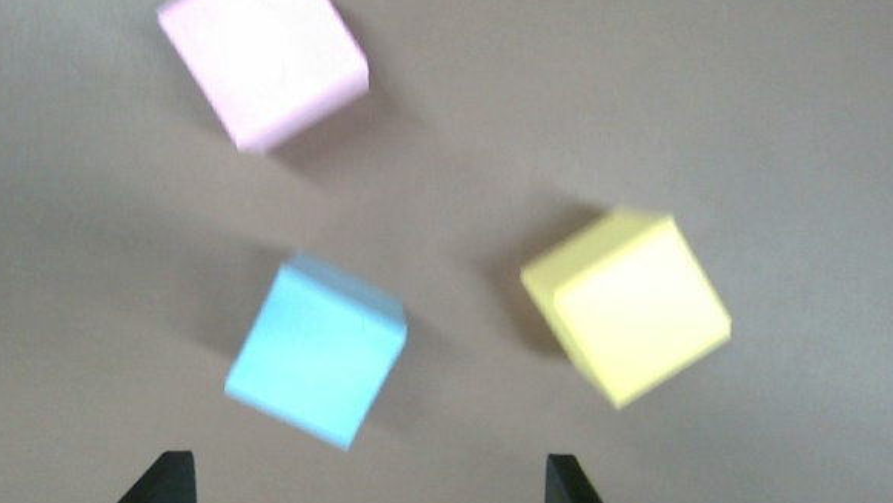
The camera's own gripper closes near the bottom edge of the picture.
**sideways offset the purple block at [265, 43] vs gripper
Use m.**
Left by 0.047 meters

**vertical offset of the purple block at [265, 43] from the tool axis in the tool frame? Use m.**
Up by 0.142 meters

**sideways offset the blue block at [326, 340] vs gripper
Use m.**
Left by 0.024 meters

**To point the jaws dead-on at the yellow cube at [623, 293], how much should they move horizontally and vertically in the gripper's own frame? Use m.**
Right by 0.104 meters and up by 0.040 meters

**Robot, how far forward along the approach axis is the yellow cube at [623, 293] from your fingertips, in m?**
0.098 meters

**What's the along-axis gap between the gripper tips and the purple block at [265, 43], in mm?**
86 millimeters

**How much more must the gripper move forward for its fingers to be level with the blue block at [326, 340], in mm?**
91 millimeters

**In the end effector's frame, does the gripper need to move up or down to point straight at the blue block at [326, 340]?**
Up

